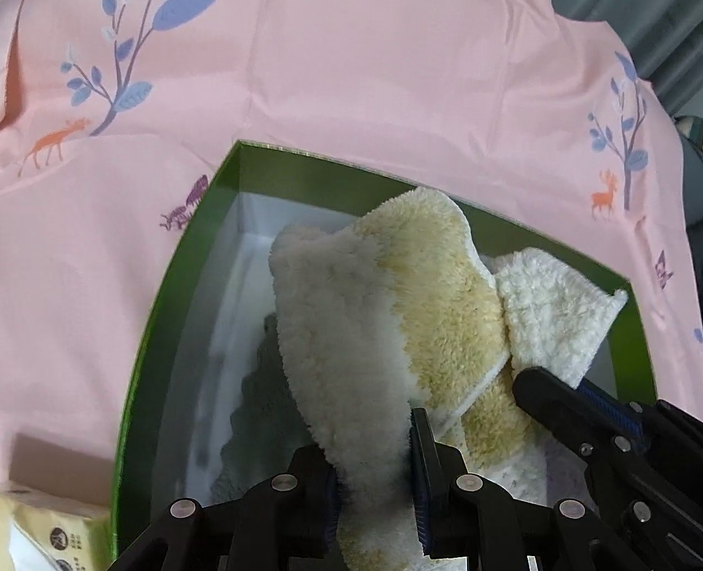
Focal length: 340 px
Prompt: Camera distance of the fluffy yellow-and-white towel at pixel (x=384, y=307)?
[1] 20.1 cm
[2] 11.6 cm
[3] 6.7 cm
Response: 2

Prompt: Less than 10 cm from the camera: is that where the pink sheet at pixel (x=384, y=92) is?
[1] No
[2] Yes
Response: 1

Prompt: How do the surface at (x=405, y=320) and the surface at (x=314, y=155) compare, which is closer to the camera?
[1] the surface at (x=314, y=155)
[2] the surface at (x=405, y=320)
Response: 2

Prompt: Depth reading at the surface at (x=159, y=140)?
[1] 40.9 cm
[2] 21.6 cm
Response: 2

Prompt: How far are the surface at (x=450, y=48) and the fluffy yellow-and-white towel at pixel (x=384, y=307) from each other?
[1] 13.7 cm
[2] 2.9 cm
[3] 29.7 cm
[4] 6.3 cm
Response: 3

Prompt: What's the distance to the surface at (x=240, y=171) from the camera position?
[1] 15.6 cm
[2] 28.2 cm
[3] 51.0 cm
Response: 1

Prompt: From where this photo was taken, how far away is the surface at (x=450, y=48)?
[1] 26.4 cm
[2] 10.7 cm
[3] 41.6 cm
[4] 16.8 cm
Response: 1

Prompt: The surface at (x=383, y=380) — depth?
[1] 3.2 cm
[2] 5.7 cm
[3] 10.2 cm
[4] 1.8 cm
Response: 3

